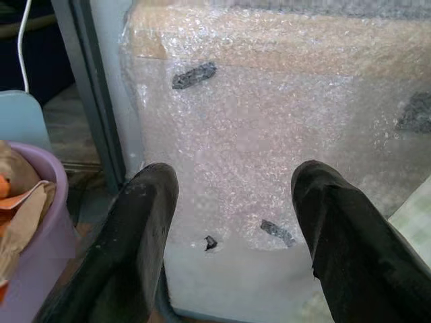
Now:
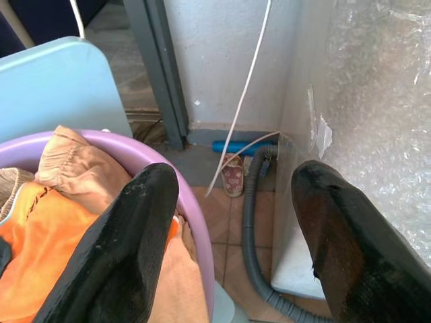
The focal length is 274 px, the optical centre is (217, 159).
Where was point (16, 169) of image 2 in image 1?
out of view
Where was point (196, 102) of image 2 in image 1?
[132, 155]
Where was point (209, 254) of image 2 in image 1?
[60, 199]
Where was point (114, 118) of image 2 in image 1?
[39, 144]
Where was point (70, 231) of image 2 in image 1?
out of view
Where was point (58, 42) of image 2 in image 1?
[6, 92]
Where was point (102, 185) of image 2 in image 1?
[8, 164]
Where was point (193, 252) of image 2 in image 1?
[50, 196]
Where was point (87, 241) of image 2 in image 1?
on the gripper
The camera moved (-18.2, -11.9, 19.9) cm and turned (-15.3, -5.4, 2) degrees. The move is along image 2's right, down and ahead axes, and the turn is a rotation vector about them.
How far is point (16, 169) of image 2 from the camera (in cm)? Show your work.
Match in image 1: out of view, so can't triangulate
Estimated depth ≈ 27.5 cm
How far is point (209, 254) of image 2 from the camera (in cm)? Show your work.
Match in image 1: (60, 199)
Lens distortion: small
Without the rotation = (60, 199) rotated by (15.3, 5.4, -2) degrees = (94, 130)
Shift in y = 130 - 254 = -124 px
Pixels from centre = 130 - 159 = -29 px
Depth = (focal length * move down - pixels from centre * move ahead) / shift = (274 * (-11.9) - (-29) * 19.9) / (-124) = (-3260.6 - (-577.1)) / (-124) = -2683.5 / (-124) = 21.6 cm
